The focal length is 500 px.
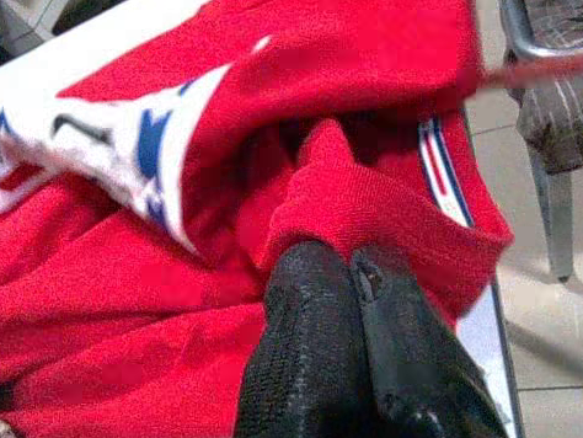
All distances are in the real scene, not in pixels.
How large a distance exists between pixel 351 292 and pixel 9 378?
165 millimetres

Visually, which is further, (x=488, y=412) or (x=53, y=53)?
(x=53, y=53)

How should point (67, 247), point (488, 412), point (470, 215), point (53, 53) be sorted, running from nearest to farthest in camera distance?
point (488, 412), point (470, 215), point (67, 247), point (53, 53)

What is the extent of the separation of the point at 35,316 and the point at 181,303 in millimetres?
55

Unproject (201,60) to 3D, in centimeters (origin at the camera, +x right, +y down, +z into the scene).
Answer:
(-3.8, -6.6, 21.0)

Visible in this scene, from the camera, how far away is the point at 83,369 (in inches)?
6.70

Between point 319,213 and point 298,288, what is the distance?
0.86 inches

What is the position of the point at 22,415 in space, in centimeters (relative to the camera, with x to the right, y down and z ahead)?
(-9.6, 7.0, 17.8)

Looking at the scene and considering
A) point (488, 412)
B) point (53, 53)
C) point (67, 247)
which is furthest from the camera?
point (53, 53)

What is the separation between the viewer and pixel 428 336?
0.064 m

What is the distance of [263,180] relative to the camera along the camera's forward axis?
0.492ft

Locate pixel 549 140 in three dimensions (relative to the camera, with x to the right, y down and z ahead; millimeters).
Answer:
(309, -94, 589)

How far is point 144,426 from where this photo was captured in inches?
6.34

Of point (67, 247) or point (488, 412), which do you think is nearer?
point (488, 412)

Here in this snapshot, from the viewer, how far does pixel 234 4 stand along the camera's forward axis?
0.737ft

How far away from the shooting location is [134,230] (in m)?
0.188

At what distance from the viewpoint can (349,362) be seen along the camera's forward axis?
0.202ft

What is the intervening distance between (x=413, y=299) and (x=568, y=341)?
890 mm

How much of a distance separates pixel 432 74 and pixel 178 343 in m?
0.114

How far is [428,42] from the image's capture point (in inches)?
5.87

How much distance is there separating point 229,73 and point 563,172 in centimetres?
61.2

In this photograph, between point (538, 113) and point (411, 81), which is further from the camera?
point (538, 113)

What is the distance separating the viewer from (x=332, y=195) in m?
0.092
